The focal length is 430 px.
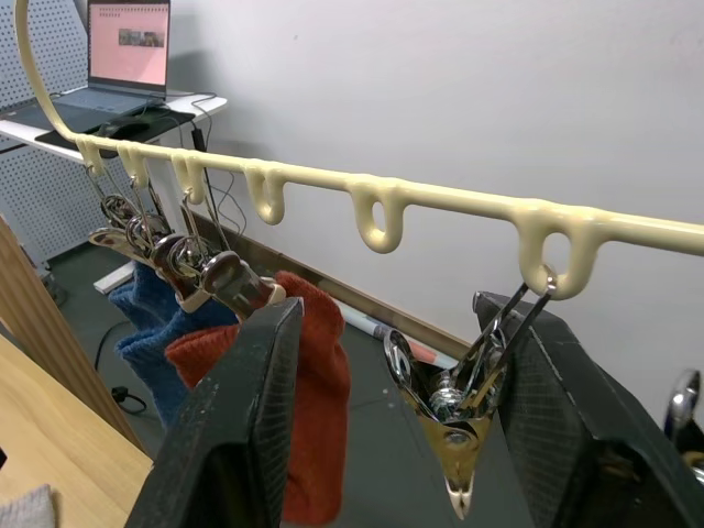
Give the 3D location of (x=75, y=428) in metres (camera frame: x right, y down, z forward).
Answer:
(-0.219, 0.132, 0.333)

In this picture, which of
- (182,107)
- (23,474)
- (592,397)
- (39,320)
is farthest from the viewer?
(182,107)

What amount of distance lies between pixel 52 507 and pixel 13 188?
1.40 metres

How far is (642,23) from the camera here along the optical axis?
0.59 m

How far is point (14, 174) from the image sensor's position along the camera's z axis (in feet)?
4.28

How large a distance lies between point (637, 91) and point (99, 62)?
1272 mm

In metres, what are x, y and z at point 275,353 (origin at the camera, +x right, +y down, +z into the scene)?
(-0.014, 0.016, 0.075)

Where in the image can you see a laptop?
(122, 51)

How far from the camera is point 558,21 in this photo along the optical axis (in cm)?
65.0

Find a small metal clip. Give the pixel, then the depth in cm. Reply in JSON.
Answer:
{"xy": [457, 403], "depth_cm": 8.5}

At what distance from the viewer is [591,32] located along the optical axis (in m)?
0.63

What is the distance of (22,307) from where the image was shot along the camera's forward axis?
0.43 meters

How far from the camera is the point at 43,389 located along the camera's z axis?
36.3 cm

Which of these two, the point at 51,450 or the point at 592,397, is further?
the point at 51,450

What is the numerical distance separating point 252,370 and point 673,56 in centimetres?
76.3

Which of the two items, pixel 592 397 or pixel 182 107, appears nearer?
pixel 592 397

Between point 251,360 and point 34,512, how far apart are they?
1.038ft

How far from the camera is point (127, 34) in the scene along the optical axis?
109.2 centimetres

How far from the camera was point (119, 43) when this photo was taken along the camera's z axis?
111.0 centimetres
